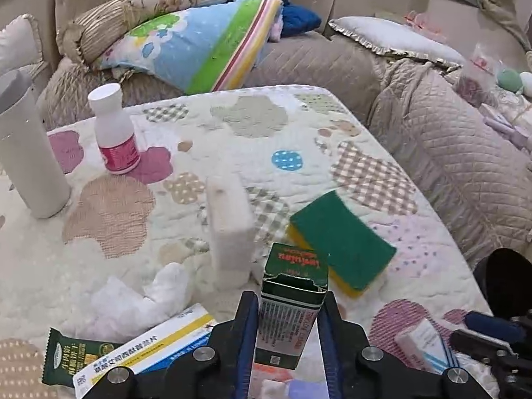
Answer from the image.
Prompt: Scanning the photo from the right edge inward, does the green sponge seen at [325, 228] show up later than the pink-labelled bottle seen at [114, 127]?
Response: No

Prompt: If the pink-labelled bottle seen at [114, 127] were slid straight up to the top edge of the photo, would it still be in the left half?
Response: Yes

